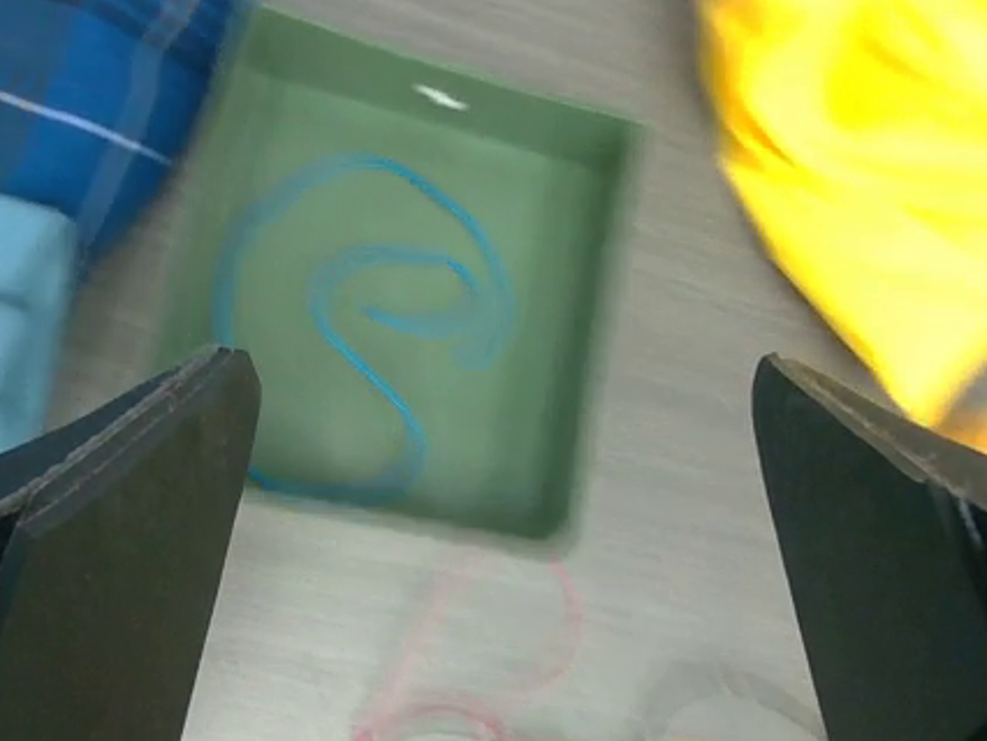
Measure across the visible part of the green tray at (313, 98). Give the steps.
Actual size ~ 19.8 cm
Opposite edges: (349, 498), (437, 67)
Size in pixels = sqrt((437 - 349)**2 + (498 - 67)**2) = 440 px
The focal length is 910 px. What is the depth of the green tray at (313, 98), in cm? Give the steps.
Distance = focal length * actual size / size in pixels = 910 * 19.8 / 440 = 41.0 cm
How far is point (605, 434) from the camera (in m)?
0.45
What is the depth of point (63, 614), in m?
0.09
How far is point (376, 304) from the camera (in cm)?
43.1
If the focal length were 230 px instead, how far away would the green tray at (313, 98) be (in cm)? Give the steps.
Distance = focal length * actual size / size in pixels = 230 * 19.8 / 440 = 10.3 cm
